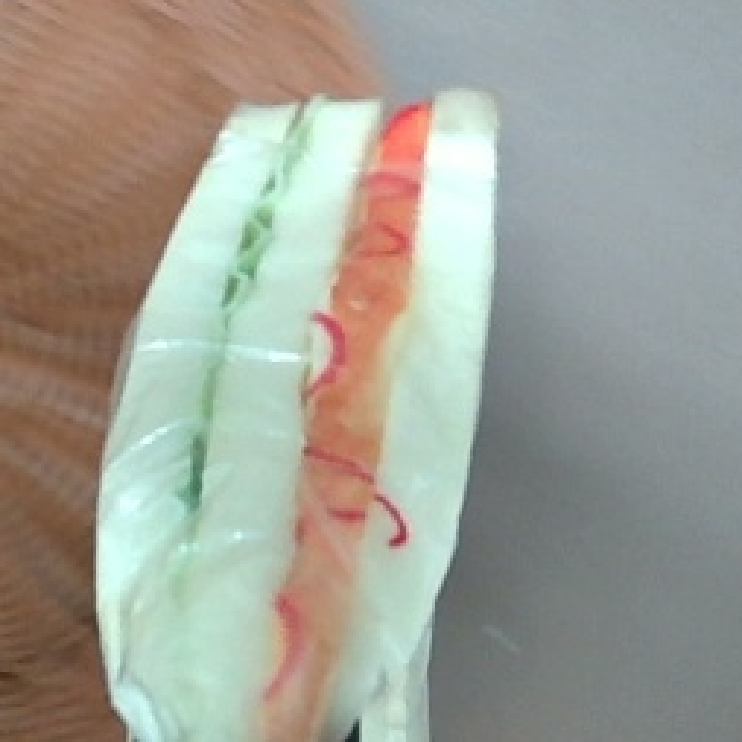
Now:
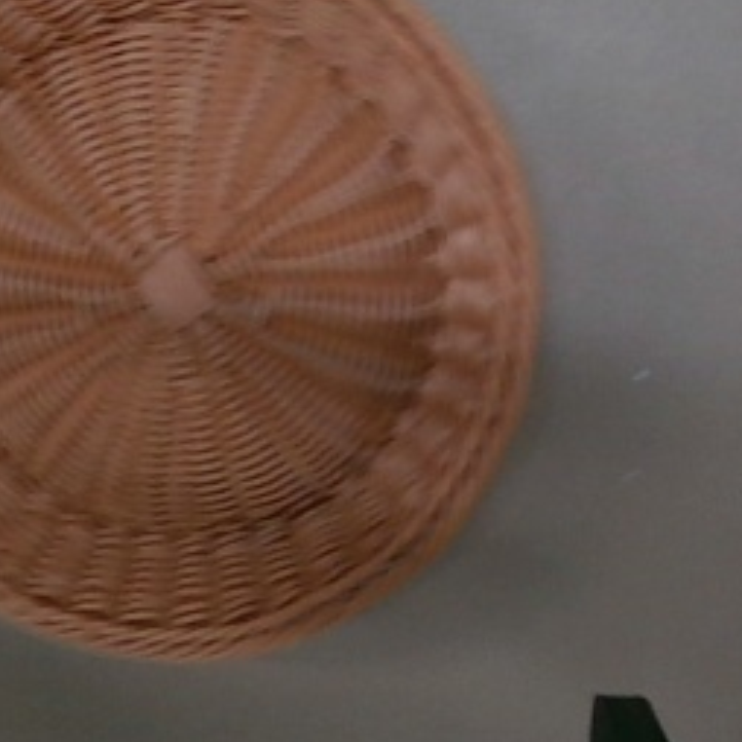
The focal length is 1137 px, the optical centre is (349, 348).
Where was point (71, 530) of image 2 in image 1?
out of view
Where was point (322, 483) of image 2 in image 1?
[12, 654]
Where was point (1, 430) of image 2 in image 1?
out of view
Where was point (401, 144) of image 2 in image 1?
hidden
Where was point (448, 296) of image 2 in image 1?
hidden
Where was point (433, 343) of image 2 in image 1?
hidden
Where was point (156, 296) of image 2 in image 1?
out of view
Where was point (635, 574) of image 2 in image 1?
out of view
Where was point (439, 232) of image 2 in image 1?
hidden
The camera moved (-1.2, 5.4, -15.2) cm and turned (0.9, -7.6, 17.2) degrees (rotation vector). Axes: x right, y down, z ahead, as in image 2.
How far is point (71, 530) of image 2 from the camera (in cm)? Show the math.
Match in image 1: out of view, so can't triangulate
Estimated depth: about 49.0 cm
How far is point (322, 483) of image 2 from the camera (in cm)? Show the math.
Match in image 1: (12, 654)
Lens distortion: small
With the camera's turn undone = (12, 654) rotated by (-0.9, 7.6, -17.2) degrees = (272, 728)
Parallax in y = 728 - 483 = 245 px
Pixels from centre = 728 - 348 = 380 px
Depth = (focal length * move down - pixels from centre * move ahead) / parallax = (1137 * 5.4 - 380 * (-15.2)) / 245 = (6139.8 - (-5776)) / 245 = 11915.8 / 245 = 48.6 cm
